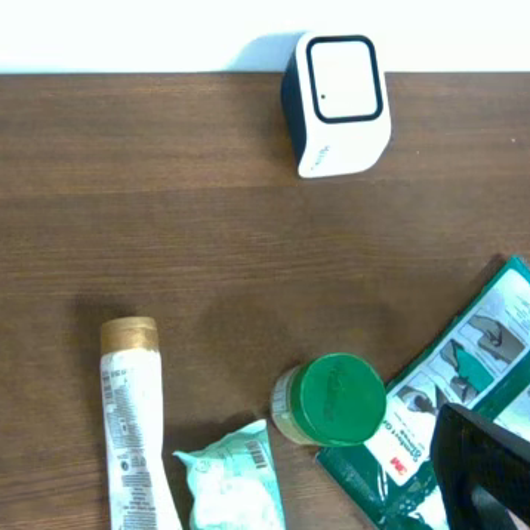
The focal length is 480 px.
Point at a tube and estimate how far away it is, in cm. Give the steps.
Location: (139, 492)
Opposite edges: (105, 427), (161, 422)
Span in the image = √((161 − 105)² + (427 − 422)²) = 56 px
Physical span ≈ 4.5 cm
Distance from the camera = focal length × physical span ÷ span in the image = 480 × 4.5 ÷ 56 = 38.6 cm
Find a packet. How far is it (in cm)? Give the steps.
Location: (231, 470)
Opposite edges: (191, 490), (274, 474)
Span in the image = √((274 − 191)² + (490 − 474)²) = 85 px
Physical span ≈ 6.5 cm
Distance from the camera = focal length × physical span ÷ span in the image = 480 × 6.5 ÷ 85 = 36.7 cm
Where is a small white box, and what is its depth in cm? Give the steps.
Location: (333, 79)
Opposite edges: (325, 34), (345, 173)
Span in the image = √((345 − 325)² + (173 − 34)²) = 140 px
Physical span ≈ 13.7 cm
Distance from the camera = focal length × physical span ÷ span in the image = 480 × 13.7 ÷ 140 = 47.0 cm
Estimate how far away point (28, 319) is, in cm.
42.4
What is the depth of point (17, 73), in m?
0.51
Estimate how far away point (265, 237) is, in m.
0.48
